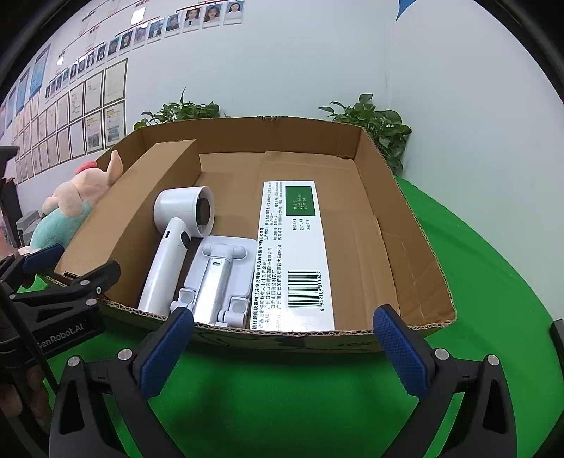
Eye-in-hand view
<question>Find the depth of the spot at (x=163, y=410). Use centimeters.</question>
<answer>Approximately 11.5cm.</answer>
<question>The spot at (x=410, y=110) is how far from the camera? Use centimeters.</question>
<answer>Approximately 70.6cm.</answer>
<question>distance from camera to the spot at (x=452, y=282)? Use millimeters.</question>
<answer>Approximately 251mm.</answer>
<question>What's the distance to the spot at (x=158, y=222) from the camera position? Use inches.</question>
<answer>Approximately 9.0in.</answer>
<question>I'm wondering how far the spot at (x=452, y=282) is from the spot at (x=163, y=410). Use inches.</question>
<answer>Approximately 15.2in.</answer>
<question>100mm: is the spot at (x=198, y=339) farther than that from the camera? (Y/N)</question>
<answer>Y.</answer>
